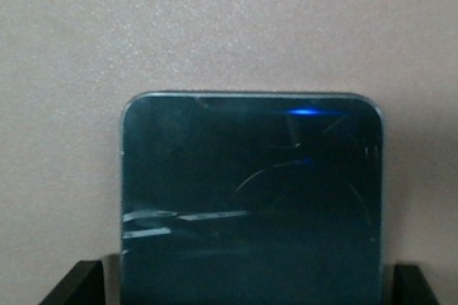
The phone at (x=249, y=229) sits 3.8cm from the gripper's fingertips.
